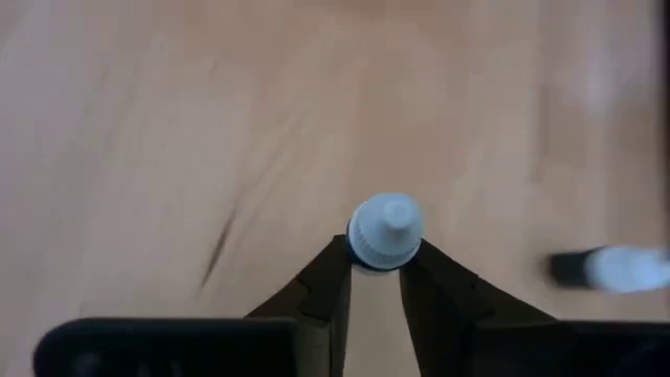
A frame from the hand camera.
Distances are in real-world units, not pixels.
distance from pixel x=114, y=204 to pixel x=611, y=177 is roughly 242 millimetres
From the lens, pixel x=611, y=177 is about 185 millimetres away.
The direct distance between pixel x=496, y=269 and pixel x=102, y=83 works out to 186 millimetres.
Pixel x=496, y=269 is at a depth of 156 millimetres.
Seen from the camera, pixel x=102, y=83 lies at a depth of 133 millimetres.
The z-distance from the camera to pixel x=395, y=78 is 165 millimetres.
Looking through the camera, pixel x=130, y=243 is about 123 millimetres away.
